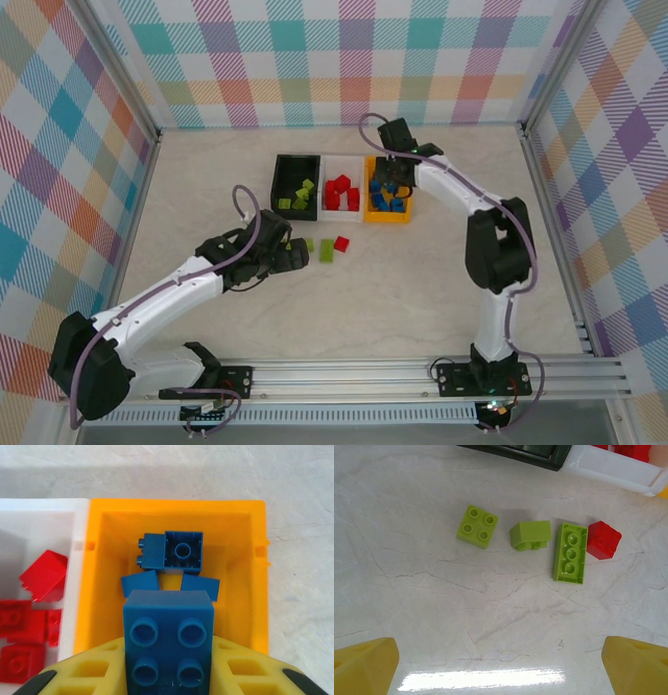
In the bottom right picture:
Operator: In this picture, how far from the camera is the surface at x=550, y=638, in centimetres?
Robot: Around 22.3 cm.
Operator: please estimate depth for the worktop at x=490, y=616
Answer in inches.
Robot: Around 8.3 in.
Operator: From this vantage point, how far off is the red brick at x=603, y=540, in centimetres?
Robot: Around 22.3 cm.
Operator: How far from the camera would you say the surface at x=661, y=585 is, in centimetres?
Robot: Around 26.2 cm.
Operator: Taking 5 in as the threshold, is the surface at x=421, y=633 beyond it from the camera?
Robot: Yep.
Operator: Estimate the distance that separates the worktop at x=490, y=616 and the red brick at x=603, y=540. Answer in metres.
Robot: Around 0.148 m.
